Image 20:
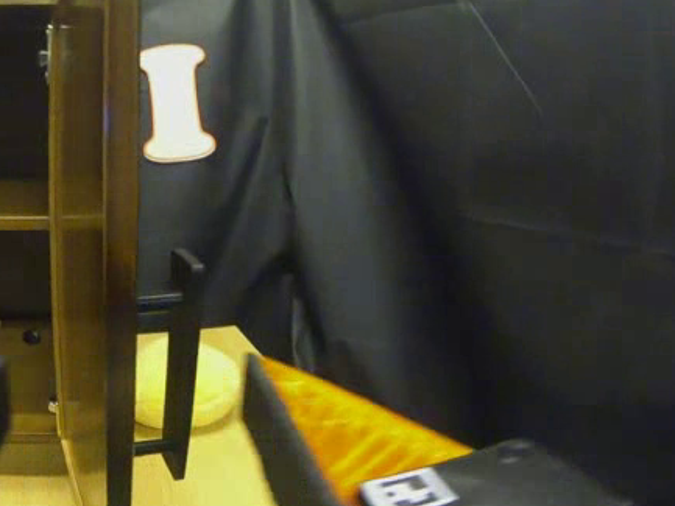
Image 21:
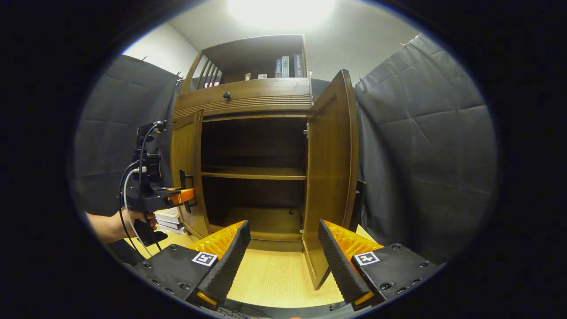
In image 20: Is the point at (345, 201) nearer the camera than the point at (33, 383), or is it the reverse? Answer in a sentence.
From the camera's viewpoint, the closer of the point at (345, 201) and the point at (33, 383) is the point at (33, 383).
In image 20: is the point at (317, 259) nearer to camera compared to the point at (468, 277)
No.
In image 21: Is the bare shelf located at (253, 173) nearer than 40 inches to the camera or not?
Yes.
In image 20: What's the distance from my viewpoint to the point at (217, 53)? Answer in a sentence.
The distance from the camera to the point at (217, 53) comes out to 47.6 inches.
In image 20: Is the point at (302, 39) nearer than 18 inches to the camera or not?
No.
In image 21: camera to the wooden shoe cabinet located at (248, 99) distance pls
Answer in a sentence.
The camera depth at the wooden shoe cabinet located at (248, 99) is 17.1 inches.
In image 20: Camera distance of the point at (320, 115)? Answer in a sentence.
The point at (320, 115) lies at roughly 43.2 inches from the camera.
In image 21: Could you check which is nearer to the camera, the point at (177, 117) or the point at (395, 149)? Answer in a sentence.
Comparing the point at (177, 117) with the point at (395, 149), the nearer to the camera is the point at (177, 117).
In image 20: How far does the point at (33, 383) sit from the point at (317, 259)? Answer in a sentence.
The point at (317, 259) and the point at (33, 383) are 27.1 inches apart.
